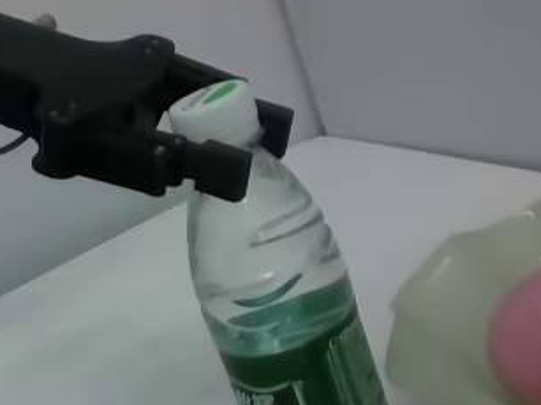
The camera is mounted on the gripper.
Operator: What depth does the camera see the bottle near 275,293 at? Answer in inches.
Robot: The camera is 15.8 inches from the bottle near 275,293.
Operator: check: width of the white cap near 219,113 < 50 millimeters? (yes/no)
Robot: yes
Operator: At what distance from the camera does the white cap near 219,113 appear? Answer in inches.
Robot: 15.1 inches.
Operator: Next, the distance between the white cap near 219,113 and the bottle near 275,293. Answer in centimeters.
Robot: ~7.0 centimeters
